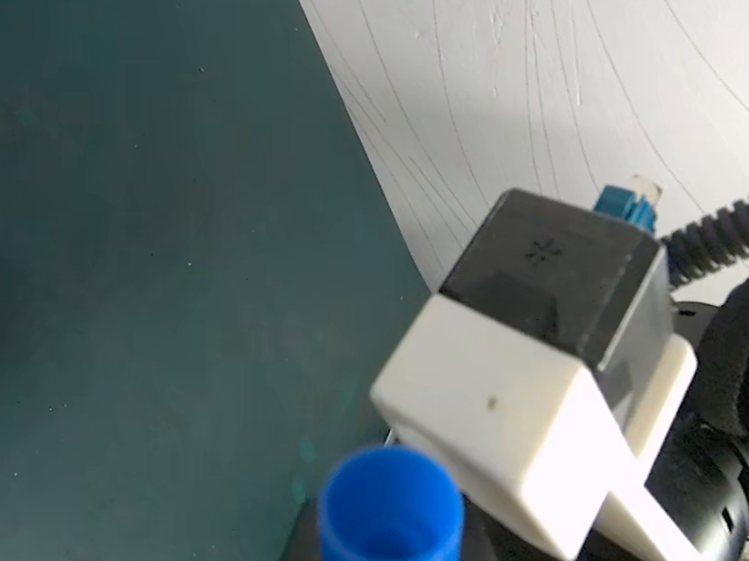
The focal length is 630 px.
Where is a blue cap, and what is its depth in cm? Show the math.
Location: (388, 509)
Endpoints: (320, 538), (460, 538)
Span in the image = 460 - 320 = 140 px
True span ≈ 1.5 cm
Depth = focal length × true span / span in the image = 630 × 1.5 / 140 = 6.8 cm
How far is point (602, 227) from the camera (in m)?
0.106
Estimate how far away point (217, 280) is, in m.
0.420
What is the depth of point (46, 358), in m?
0.300
